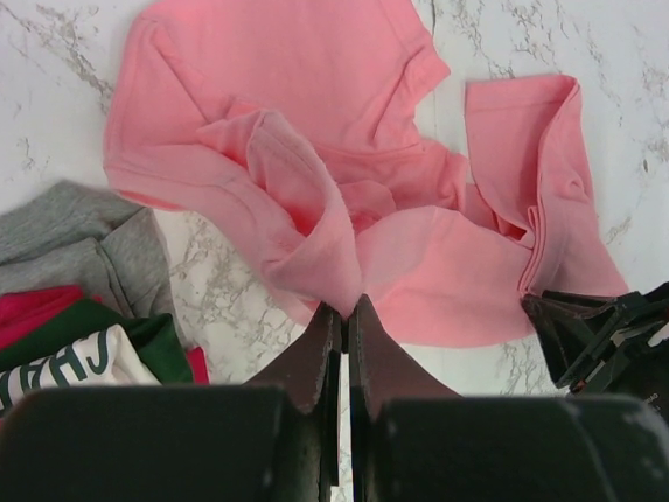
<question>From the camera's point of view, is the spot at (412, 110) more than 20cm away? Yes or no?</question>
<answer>yes</answer>
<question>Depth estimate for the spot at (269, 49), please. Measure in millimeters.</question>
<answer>approximately 318mm</answer>
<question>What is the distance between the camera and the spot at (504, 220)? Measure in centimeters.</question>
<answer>approximately 37.2cm</answer>
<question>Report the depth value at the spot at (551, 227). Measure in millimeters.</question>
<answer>approximately 369mm</answer>
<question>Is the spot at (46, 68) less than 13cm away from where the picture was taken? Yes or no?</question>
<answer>no</answer>
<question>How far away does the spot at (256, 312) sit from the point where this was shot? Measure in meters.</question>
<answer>approximately 0.336m</answer>
